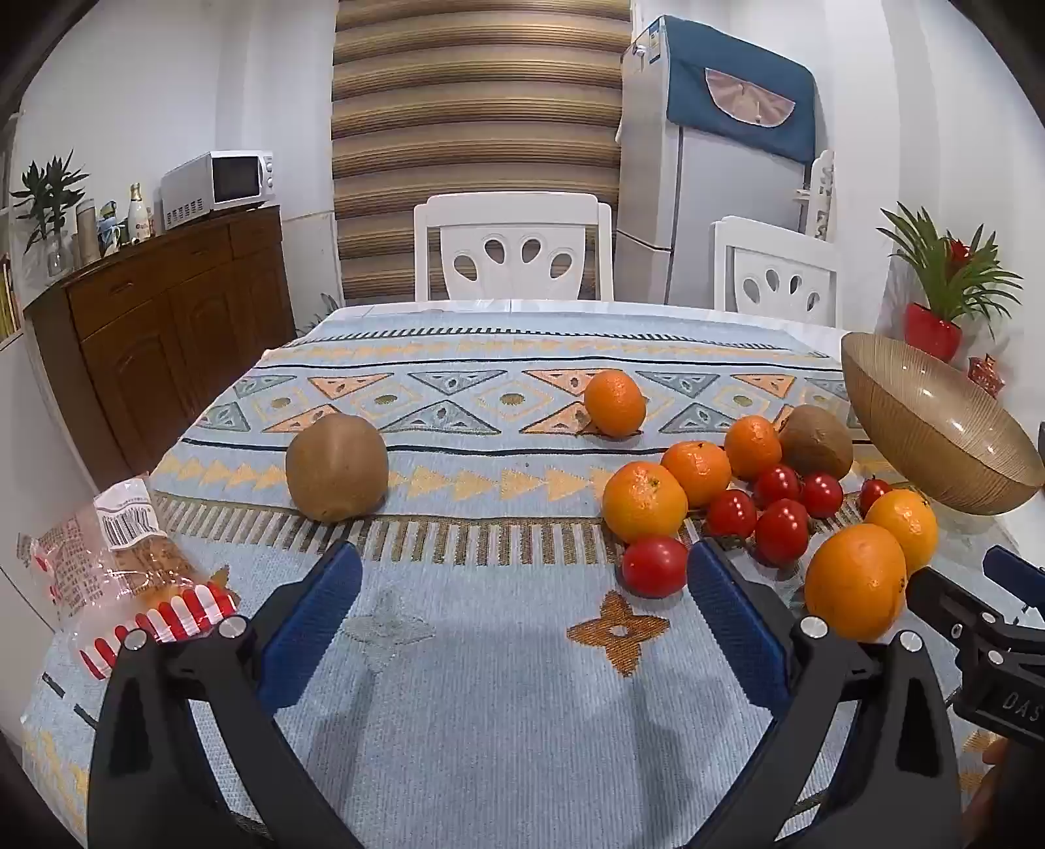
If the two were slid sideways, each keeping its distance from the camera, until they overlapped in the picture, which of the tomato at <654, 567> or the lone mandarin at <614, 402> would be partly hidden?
the lone mandarin

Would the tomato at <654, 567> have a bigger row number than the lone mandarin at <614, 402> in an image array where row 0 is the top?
yes

